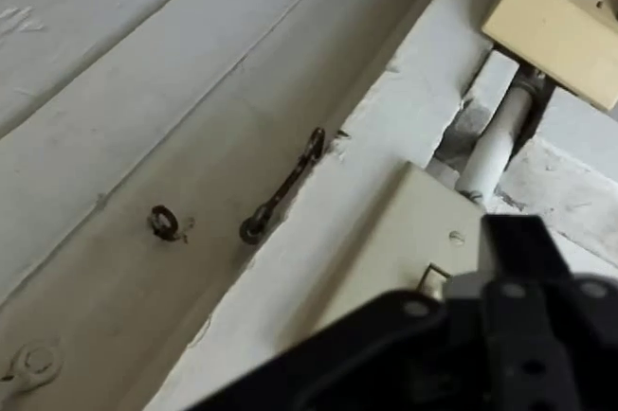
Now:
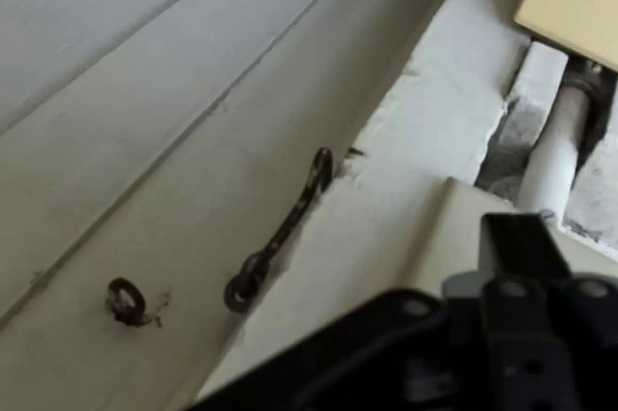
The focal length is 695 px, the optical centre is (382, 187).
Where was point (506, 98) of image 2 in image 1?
[463, 97]
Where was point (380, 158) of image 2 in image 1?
[360, 140]
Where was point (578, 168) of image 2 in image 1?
[512, 156]
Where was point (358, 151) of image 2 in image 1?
[344, 133]
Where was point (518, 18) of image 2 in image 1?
[484, 28]
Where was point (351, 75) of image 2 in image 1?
[347, 48]
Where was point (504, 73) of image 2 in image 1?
[466, 75]
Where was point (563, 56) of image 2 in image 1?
[515, 64]
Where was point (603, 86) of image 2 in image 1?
[544, 89]
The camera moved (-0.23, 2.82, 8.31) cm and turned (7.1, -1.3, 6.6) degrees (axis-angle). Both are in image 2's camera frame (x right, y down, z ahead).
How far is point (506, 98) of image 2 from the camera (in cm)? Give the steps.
Match in image 1: (463, 97)
Lens distortion: small
Corrected for the turn = (463, 97) rotated by (-7.1, 1.3, -6.6) degrees = (472, 174)
Parallax in y = 174 - 98 = 76 px
Pixels from centre = 174 - 187 = -13 px
Depth = (focal length · move down - pixels from centre · move ahead) / parallax = (695 · 2.82 - (-13) · 8.31) / 76 = (1959.9 - (-108.03)) / 76 = 2067.93 / 76 = 27.2 cm
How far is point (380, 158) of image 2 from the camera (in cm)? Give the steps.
Match in image 1: (360, 140)
Lens distortion: small
Corrected for the turn = (360, 140) rotated by (-7.1, 1.3, -6.6) degrees = (375, 228)
Parallax in y = 228 - 158 = 70 px
Pixels from centre = 228 - 187 = 41 px
Depth = (focal length · move down - pixels from centre · move ahead) / parallax = (695 · 2.82 - 41 · 8.31) / 70 = (1959.9 - 340.71) / 70 = 1619.19 / 70 = 23.1 cm
